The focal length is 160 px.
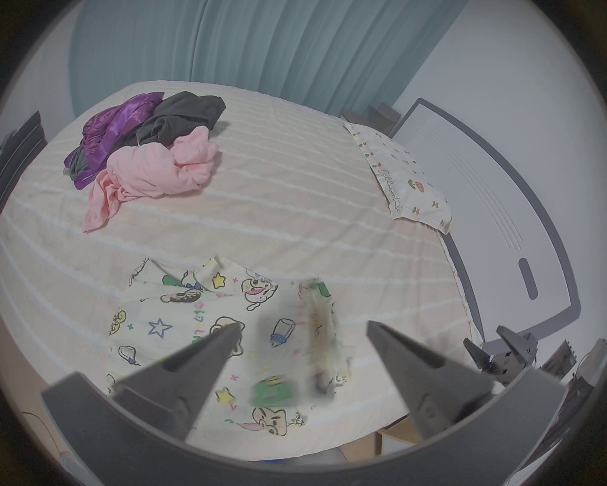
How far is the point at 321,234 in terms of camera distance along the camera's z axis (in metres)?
0.347

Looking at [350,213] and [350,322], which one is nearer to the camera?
[350,322]

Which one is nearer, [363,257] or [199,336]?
[199,336]

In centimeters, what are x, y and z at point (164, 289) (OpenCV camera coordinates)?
(-17.4, 5.9, 16.6)

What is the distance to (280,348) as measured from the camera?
0.175 metres

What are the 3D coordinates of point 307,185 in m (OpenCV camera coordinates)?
(0.012, -0.149, 0.414)

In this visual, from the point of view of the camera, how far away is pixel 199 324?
0.159 m

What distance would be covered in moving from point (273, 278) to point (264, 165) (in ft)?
0.973

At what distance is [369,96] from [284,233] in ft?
5.200

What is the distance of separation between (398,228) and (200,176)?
0.550m

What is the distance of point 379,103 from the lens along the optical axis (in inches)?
43.42

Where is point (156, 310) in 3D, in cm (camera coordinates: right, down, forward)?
(-17.2, 7.9, 14.5)

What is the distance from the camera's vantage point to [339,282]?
303mm

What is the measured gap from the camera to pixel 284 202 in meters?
0.354

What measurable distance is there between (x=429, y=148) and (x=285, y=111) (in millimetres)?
832

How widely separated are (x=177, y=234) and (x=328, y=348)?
0.969 ft

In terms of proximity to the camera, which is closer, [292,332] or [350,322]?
[292,332]

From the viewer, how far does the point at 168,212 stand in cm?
24.5

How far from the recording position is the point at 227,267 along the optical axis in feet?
0.797

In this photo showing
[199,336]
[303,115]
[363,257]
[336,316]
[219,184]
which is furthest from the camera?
[303,115]

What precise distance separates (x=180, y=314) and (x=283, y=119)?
2.590 ft

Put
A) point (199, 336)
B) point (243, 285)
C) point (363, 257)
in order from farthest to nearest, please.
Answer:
point (363, 257) → point (243, 285) → point (199, 336)

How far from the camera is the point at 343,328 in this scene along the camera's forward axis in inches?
10.18
